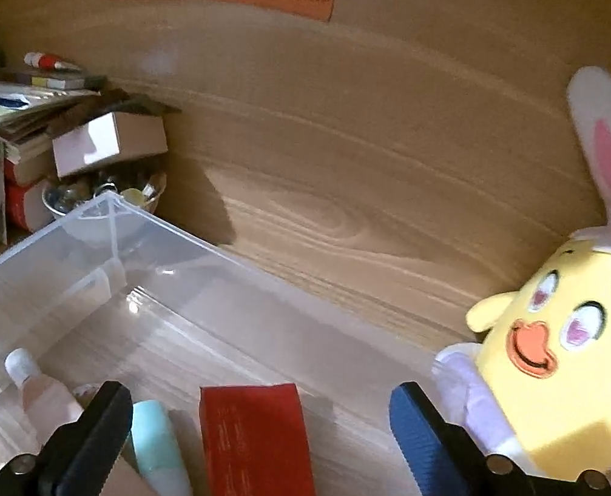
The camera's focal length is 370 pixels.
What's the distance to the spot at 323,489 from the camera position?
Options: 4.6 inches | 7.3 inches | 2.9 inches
7.3 inches
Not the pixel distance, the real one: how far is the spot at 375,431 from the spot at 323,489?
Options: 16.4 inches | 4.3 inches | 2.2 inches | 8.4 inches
2.2 inches
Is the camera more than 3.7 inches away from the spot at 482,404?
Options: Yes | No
Yes
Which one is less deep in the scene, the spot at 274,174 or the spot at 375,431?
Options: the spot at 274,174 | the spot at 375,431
the spot at 375,431
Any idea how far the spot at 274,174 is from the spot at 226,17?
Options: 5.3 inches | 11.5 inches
5.3 inches
